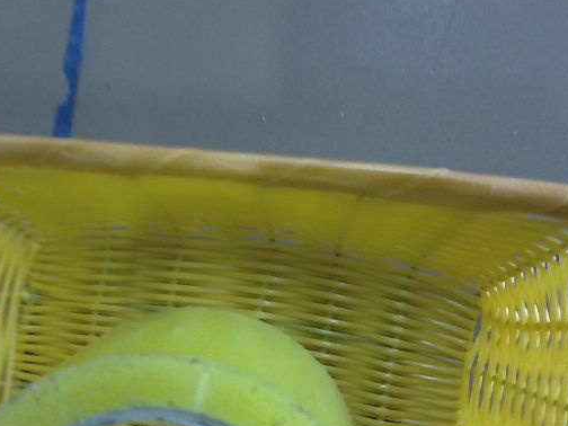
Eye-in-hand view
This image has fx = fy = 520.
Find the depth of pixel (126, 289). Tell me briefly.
0.253 meters.
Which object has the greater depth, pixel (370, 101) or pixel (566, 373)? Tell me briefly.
pixel (370, 101)
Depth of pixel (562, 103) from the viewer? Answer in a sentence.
It's 0.239 meters away.
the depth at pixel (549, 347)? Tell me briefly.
Roughly 0.194 meters from the viewpoint.
